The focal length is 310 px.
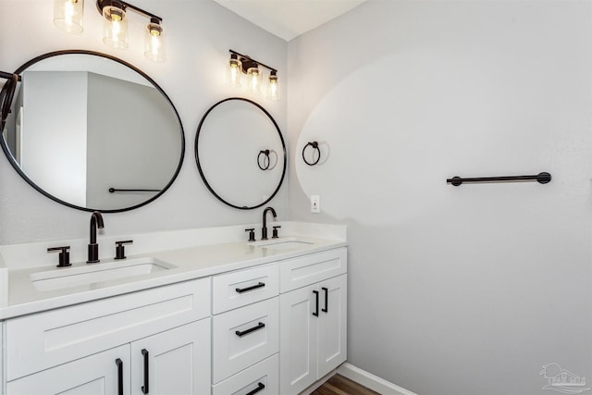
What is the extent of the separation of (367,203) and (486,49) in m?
1.00

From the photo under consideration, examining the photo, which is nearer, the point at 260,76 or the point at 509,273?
the point at 509,273

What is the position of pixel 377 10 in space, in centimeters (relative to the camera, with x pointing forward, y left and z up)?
(190, -51, 116)

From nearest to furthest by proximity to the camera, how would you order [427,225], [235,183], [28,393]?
[28,393]
[427,225]
[235,183]

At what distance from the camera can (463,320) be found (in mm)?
1557

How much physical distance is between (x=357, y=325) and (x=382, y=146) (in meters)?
1.15

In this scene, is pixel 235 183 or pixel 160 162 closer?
pixel 160 162

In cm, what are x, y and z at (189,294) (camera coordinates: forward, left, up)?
(120, 42, -38)

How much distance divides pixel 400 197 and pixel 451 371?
95 cm

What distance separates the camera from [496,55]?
1.46 meters

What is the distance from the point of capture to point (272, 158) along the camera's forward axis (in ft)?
7.59

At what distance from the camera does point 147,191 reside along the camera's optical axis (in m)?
1.63

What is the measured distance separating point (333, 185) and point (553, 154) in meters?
1.16

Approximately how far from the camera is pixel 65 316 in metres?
0.92

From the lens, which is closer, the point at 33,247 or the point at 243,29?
the point at 33,247

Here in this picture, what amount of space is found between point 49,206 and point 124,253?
0.37m

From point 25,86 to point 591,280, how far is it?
8.08ft

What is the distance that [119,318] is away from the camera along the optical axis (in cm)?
102

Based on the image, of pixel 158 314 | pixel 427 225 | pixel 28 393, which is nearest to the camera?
pixel 28 393

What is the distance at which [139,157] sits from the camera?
1614 millimetres

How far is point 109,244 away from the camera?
57.9 inches

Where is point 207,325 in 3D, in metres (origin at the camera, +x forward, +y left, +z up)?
(1.26, 0.36, -0.53)

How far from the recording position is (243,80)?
211 centimetres
